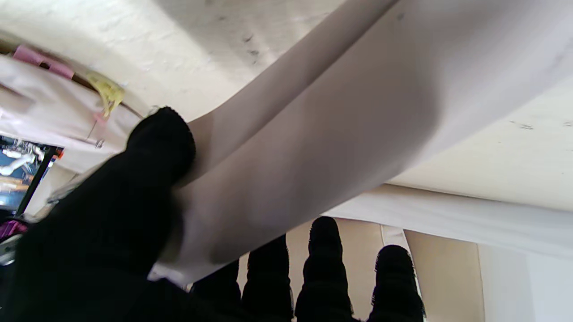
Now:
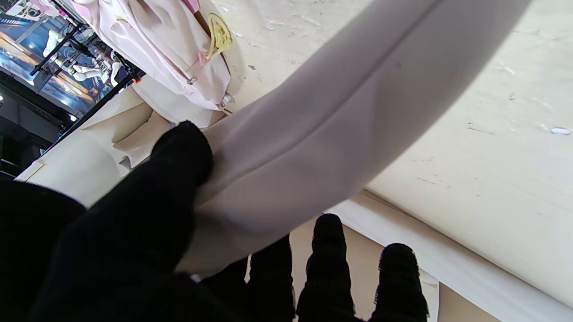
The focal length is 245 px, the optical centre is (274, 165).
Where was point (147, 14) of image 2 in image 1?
[18, 100]
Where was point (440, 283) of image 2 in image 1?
[404, 230]
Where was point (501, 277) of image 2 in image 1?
[450, 202]
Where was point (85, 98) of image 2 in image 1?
[21, 189]
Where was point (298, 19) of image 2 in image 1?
[161, 54]
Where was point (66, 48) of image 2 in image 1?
out of view
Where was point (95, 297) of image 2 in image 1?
on the gripper
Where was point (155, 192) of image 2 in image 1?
on the gripper
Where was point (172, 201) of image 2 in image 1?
on the gripper
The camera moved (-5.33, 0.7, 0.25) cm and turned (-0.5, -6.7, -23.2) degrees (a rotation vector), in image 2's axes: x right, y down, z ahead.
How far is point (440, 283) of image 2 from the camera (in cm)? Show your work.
In image 1: (404, 230)
Lens distortion: small
Without the rotation = (404, 230) rotated by (0.5, 6.7, 23.2) degrees = (403, 287)
Disparity in x = 403 − 440 = -37 px
Pixels from centre = 403 − 274 = 129 px
Depth = (focal length × move right − pixels from centre × move ahead) / disparity = (245 × (-5.33) − 129 × 0.25) / (-37) = (-1305.85 − 32.25) / (-37) = -1338.1 / (-37) = 36.2 cm
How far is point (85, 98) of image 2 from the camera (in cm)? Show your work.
In image 1: (21, 189)
Lens distortion: small
Without the rotation = (21, 189) rotated by (0.5, 6.7, 23.2) degrees = (83, 99)
Disparity in x = 83 − 85 = -2 px, too small to triangulate
Estimated depth ≈ 327.9 cm
